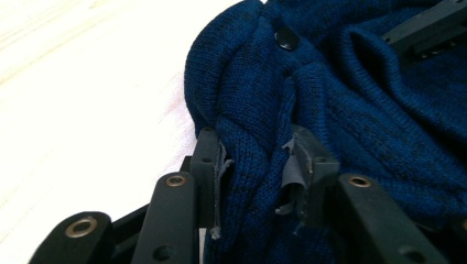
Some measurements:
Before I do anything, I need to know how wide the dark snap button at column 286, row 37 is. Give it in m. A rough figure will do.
I'd estimate 0.01 metres.
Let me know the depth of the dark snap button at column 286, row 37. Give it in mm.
Approximately 95 millimetres.
